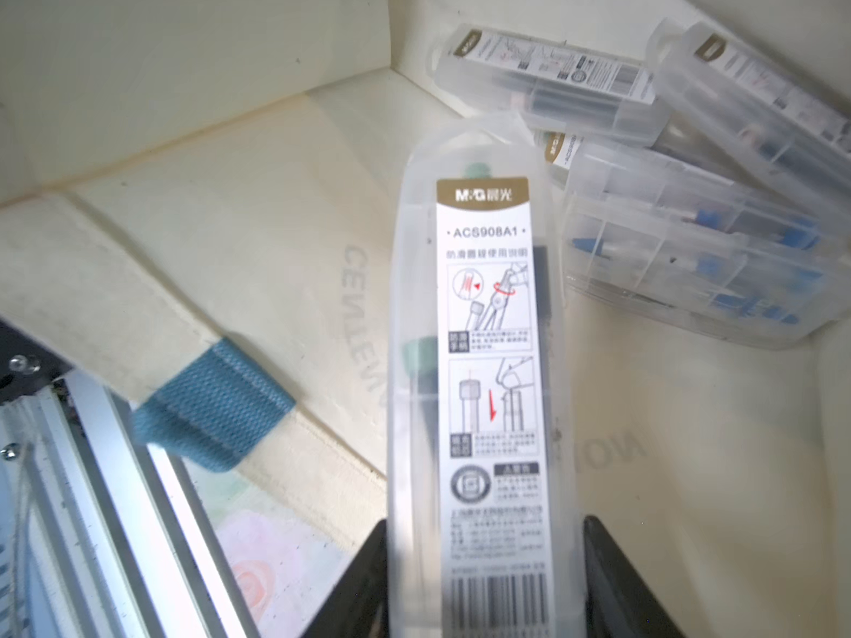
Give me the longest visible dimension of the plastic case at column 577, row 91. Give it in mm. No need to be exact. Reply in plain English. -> Maybe 131 millimetres.
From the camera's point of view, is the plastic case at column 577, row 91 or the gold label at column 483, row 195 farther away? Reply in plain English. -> My answer is the plastic case.
